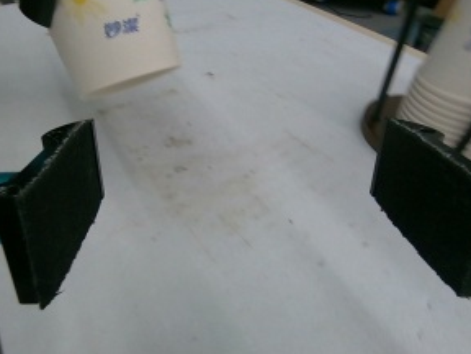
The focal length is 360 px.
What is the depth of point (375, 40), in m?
0.442
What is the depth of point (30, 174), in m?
0.071
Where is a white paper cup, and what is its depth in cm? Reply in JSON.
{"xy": [112, 33], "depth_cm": 14.8}
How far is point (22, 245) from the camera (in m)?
0.065
